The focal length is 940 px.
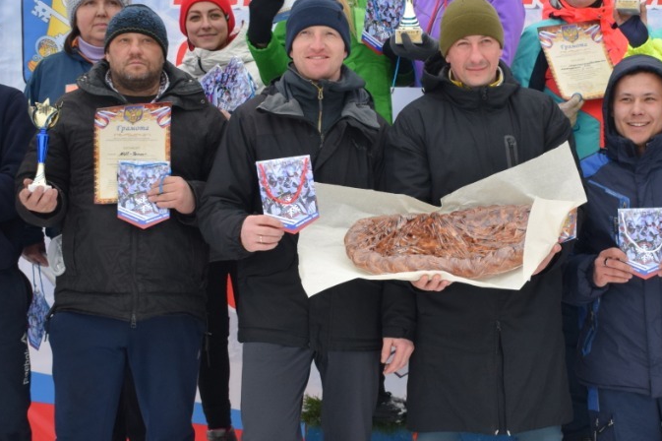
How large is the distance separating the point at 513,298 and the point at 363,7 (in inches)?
66.6

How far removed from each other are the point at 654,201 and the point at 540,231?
0.68 metres

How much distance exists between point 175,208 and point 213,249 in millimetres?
216

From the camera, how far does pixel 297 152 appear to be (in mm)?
3479

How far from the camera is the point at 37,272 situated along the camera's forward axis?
19.4 feet

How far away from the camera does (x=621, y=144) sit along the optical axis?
3.50 m

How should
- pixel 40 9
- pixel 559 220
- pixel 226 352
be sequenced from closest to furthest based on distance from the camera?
pixel 559 220 → pixel 226 352 → pixel 40 9

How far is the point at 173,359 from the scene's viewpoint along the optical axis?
3.67 metres

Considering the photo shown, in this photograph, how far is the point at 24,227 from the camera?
412cm

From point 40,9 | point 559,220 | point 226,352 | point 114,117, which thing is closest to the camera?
point 559,220

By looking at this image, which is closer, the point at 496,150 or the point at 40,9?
the point at 496,150

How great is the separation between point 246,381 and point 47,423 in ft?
10.7

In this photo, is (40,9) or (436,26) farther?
(40,9)

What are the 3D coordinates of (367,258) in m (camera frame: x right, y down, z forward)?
(0.13, 0.13, 3.20)

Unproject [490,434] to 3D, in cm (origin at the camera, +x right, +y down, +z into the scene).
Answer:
(59, 79, 340)

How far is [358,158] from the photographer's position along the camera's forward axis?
3.54m

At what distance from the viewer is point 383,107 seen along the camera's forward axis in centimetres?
423

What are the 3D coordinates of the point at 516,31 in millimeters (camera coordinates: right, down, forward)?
(838, -855, 4181)

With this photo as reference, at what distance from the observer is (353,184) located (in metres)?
3.52

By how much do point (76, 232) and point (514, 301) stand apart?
1673 mm

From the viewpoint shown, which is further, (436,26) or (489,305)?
(436,26)

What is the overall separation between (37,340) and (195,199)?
116 centimetres

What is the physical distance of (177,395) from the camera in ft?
12.1
